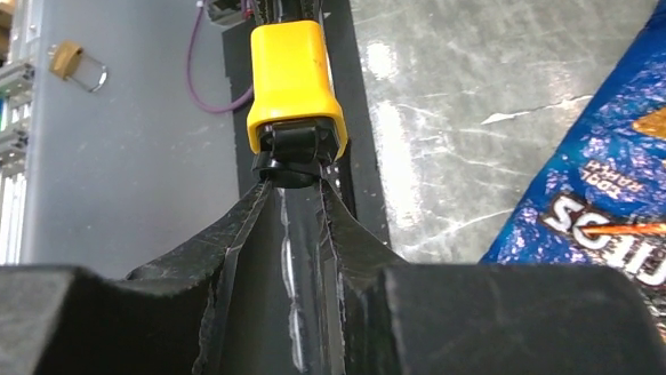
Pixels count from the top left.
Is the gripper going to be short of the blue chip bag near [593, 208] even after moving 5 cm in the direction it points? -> yes
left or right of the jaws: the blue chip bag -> Compared with the jaws, the blue chip bag is off to the right.
